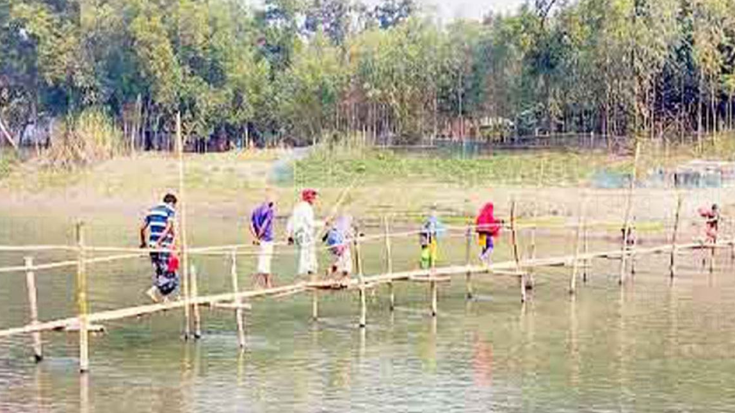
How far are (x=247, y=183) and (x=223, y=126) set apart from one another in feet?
33.1

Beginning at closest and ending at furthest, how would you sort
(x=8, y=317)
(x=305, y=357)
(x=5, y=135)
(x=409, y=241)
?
(x=305, y=357) → (x=8, y=317) → (x=409, y=241) → (x=5, y=135)

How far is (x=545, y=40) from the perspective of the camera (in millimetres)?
45111

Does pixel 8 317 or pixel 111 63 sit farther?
pixel 111 63

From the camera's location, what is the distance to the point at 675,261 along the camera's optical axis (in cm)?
2874

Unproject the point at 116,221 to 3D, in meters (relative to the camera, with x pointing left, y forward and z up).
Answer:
(7.81, 40.19, -0.46)

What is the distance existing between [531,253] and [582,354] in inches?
370

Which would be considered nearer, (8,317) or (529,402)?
(529,402)

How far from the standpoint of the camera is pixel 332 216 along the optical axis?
21207 mm

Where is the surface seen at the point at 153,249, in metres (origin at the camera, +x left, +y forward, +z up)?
(2.55, 15.38, -0.51)

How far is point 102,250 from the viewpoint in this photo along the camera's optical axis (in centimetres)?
1584

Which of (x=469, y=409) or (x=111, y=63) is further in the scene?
(x=111, y=63)

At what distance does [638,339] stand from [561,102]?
28.0 metres

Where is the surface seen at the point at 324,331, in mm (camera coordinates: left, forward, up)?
(602, 18235, -1766)

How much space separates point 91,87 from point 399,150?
1299cm

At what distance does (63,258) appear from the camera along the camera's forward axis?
28224mm

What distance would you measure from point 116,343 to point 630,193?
11762 mm

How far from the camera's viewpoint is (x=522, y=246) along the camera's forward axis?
31869 millimetres

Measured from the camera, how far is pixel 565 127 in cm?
4537

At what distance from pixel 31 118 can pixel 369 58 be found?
48.4 ft

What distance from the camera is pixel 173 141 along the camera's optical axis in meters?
53.9

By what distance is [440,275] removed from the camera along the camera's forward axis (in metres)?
20.2

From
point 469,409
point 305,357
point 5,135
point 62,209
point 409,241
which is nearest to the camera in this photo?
point 469,409
